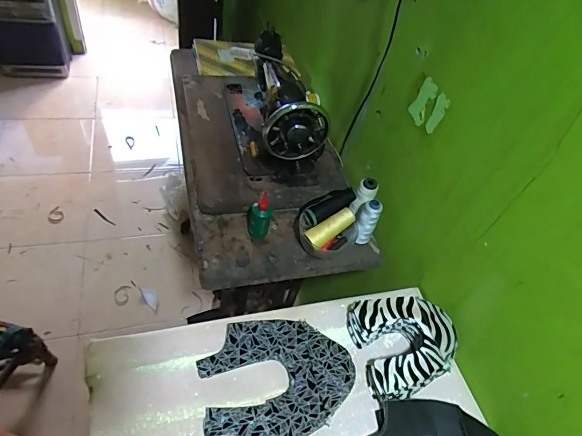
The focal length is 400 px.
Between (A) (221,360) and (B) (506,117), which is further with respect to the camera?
(A) (221,360)

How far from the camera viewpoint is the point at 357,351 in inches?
27.67

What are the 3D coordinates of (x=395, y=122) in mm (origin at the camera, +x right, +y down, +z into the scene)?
(221, -203, 840)

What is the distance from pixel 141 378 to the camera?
0.615 m

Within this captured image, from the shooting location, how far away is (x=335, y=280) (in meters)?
1.238

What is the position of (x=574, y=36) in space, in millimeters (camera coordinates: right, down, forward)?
(333, -213, 465)

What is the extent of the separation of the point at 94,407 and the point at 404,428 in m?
0.474

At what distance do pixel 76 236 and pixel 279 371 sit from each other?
128.5cm

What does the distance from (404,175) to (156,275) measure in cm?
109.5

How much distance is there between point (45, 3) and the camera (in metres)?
1.863

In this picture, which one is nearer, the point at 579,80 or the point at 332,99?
the point at 579,80

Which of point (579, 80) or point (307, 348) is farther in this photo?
point (307, 348)

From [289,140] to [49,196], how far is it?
133.3 cm

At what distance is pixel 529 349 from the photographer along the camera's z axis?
1.869 feet

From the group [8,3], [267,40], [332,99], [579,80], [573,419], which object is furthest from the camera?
[8,3]

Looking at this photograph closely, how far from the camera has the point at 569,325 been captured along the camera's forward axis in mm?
511

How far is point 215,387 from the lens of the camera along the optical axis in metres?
0.623

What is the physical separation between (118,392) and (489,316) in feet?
1.936

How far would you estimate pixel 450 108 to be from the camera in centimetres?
68.8

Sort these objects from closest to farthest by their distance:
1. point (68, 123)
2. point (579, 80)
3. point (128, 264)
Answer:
point (579, 80), point (128, 264), point (68, 123)

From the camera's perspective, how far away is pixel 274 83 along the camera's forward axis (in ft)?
2.911

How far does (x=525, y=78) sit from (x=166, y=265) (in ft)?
4.595

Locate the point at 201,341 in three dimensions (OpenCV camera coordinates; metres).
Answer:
(-0.147, 0.205, 0.656)
